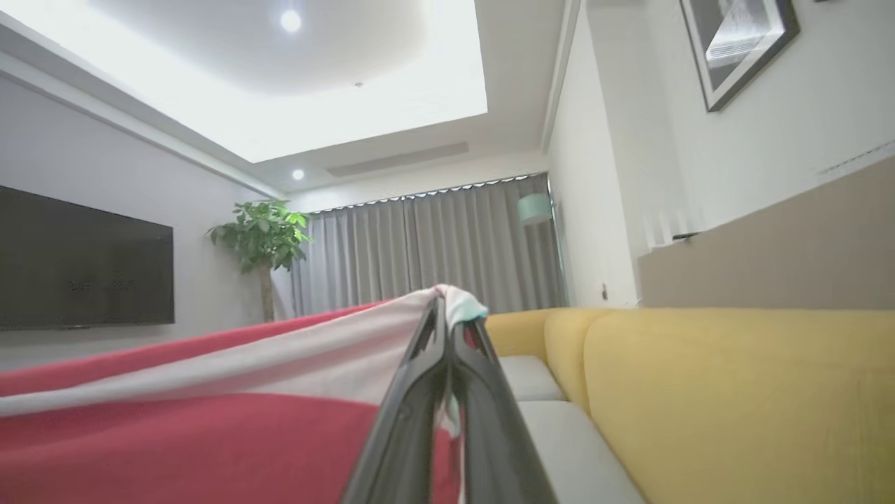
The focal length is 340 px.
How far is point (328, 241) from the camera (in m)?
3.928
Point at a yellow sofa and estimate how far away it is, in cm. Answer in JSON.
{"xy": [698, 391], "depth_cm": 49.5}
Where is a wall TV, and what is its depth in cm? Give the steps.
Location: (84, 260)
Edges: (87, 206), (87, 327)
Size in pixels = 327 − 206 = 121 px
Real size ≈ 70.8 cm
Distance from the camera = focal length × real size ÷ size in pixels = 340 × 70.8 ÷ 121 = 198.9 cm
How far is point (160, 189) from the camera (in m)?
2.513
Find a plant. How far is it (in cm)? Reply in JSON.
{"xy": [262, 239], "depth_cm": 302.7}
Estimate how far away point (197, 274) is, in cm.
274.8
